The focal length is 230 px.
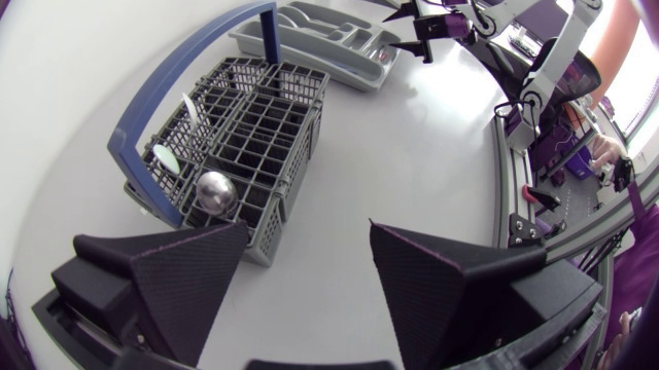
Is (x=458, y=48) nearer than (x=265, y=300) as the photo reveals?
No

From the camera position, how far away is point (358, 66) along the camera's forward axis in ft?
1.50

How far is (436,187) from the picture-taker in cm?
33.3

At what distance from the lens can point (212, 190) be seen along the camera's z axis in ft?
0.47

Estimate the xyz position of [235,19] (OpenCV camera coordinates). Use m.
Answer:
(-0.066, -0.116, 0.146)

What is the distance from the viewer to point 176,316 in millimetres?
46

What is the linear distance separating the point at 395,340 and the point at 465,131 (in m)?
0.41

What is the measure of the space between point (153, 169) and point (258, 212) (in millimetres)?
115

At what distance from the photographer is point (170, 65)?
10.9cm

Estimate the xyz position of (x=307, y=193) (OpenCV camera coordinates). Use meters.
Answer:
(-0.017, 0.035, 0.311)

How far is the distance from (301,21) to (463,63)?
51.4 cm

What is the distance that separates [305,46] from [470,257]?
52.8cm

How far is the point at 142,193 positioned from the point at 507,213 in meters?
0.44

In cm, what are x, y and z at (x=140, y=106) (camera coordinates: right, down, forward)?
(-9.7, -3.3, 9.6)

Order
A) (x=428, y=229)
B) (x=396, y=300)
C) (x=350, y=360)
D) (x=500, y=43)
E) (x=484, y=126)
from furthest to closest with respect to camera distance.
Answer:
(x=500, y=43) > (x=484, y=126) > (x=428, y=229) > (x=350, y=360) > (x=396, y=300)

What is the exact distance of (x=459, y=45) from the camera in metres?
0.66

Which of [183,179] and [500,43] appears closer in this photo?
[183,179]

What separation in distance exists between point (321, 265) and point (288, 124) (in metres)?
0.17

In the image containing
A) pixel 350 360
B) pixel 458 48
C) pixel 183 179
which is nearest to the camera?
pixel 183 179

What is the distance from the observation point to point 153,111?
104mm

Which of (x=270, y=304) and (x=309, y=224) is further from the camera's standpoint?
(x=309, y=224)

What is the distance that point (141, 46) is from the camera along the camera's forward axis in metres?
0.43

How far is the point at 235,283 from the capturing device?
239 millimetres
